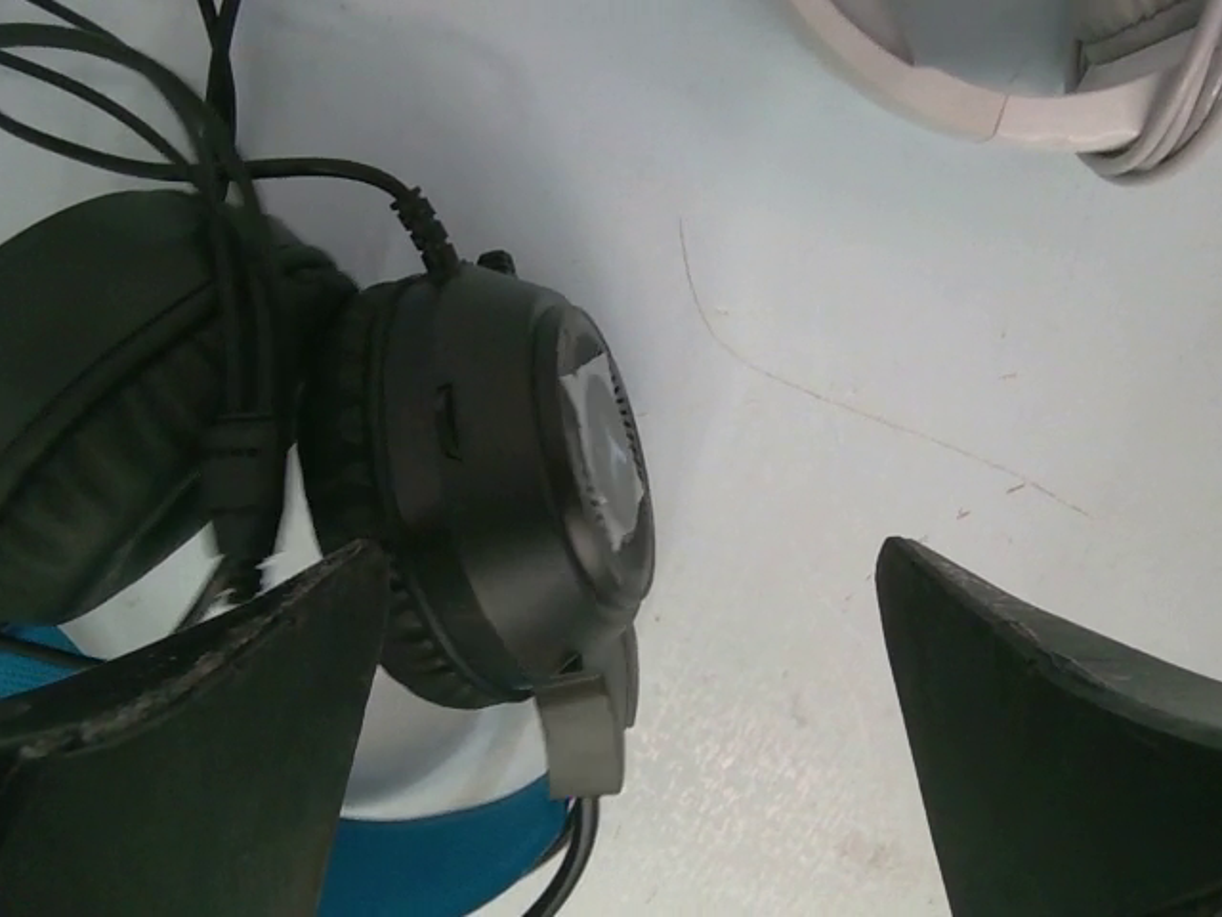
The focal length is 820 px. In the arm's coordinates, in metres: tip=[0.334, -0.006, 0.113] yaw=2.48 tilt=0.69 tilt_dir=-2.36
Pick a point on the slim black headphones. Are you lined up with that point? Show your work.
Slim black headphones: at (155, 344)
Going straight down, the gripper lands at: (621, 517)
Offset right in the image: about -0.084 m
Offset up in the image: about 0.038 m
Image right, in the arm's axes = (cos(yaw), sin(yaw)) = (cos(2.48), sin(2.48)) = (-0.789, 0.614)
Image up, in the arm's axes = (-sin(yaw), cos(yaw)) = (-0.614, -0.789)
Move = offset right * image right + offset up * image up = -0.084 * (-0.789, 0.614) + 0.038 * (-0.614, -0.789) = (0.043, -0.082) m
Goal = tip + move = (0.334, -0.006) + (0.043, -0.082) = (0.377, -0.088) m
Distance to move = sqrt(0.043^2 + (-0.082)^2) = 0.093 m
Lined up (within 0.02 m)? 0.093 >= 0.02, so no
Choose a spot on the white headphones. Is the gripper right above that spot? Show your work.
White headphones: at (1083, 125)
Going straight down, the gripper lands at: (621, 517)
Offset right in the image: about 0.108 m
Offset up in the image: about 0.086 m
Image right, in the arm's axes = (cos(yaw), sin(yaw)) = (cos(2.48), sin(2.48)) = (-0.789, 0.614)
Image up, in the arm's axes = (-sin(yaw), cos(yaw)) = (-0.614, -0.789)
Move = offset right * image right + offset up * image up = 0.108 * (-0.789, 0.614) + 0.086 * (-0.614, -0.789) = (-0.138, -0.002) m
Goal = tip + move = (0.334, -0.006) + (-0.138, -0.002) = (0.196, -0.008) m
Distance to move = sqrt((-0.138)^2 + (-0.002)^2) = 0.138 m
Lined up (within 0.02 m)? 0.138 >= 0.02, so no
